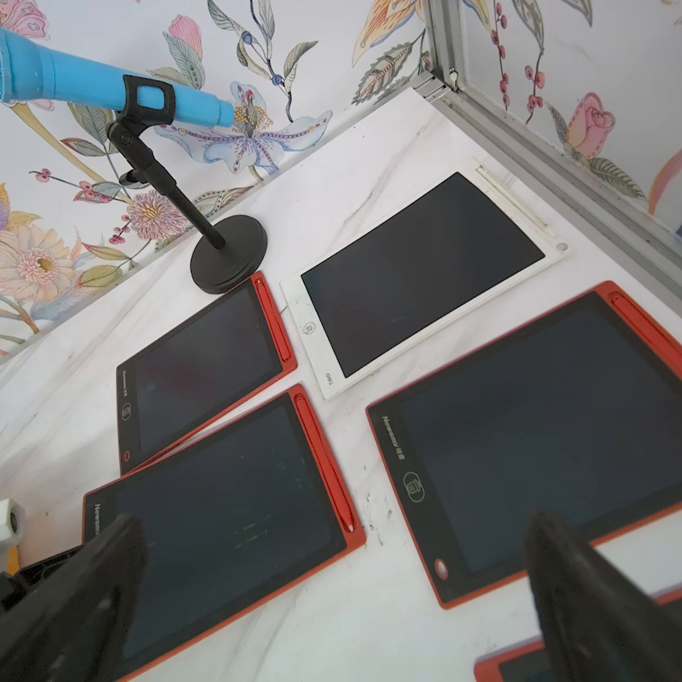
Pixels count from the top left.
To reach the writing tablet @ (223,356), does the white-framed tablet @ (462,242) need to go left or right, judging by the image? -> left
For moving the writing tablet @ (223,356) to the white-framed tablet @ (462,242), state the direction in the image: up or down. -> up
